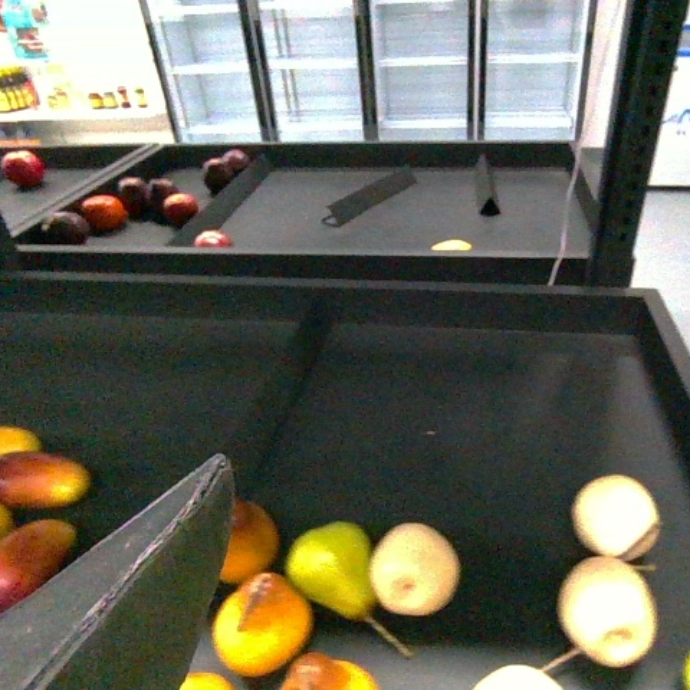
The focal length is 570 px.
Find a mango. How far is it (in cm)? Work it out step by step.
Pixel: (28, 477)
Opposite edges: (35, 452), (35, 508)
Apparent span = 508 - 452 = 56 px
Actual span ≈ 6.1 cm
Distance from the camera = focal length * actual span / apparent span = 570 * 6.1 / 56 = 62.1 cm
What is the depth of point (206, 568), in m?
0.089
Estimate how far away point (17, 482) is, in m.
0.599
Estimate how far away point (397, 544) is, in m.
0.500
